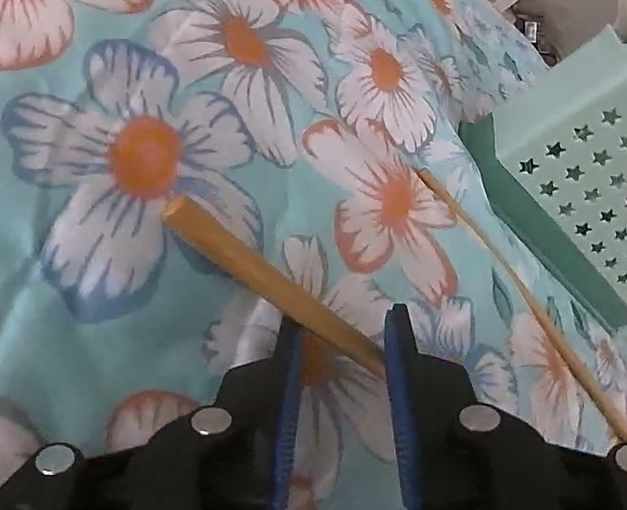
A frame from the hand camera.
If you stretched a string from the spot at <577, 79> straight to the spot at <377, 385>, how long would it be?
17.5 centimeters.
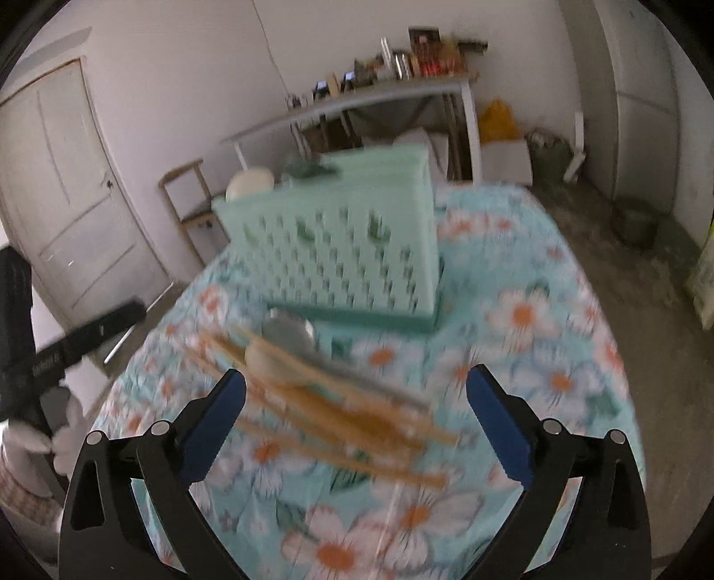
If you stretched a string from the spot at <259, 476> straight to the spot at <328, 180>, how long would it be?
20.5 centimeters.
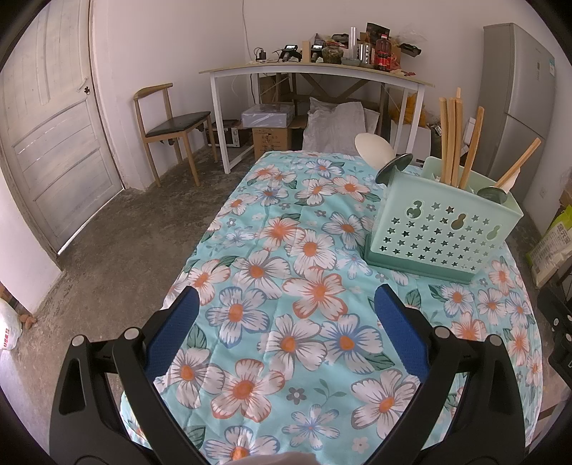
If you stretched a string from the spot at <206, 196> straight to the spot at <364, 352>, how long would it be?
124.5 centimeters.
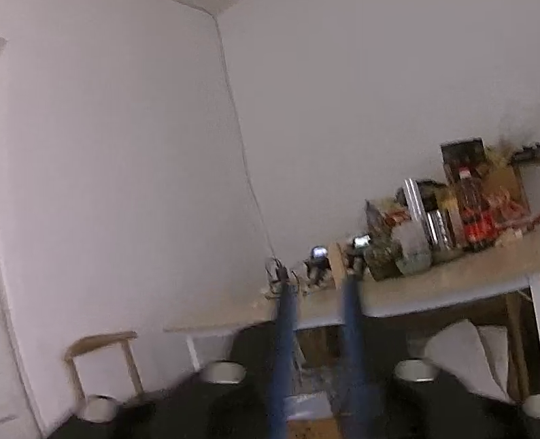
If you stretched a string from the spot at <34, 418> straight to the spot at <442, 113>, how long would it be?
249.6 centimeters.
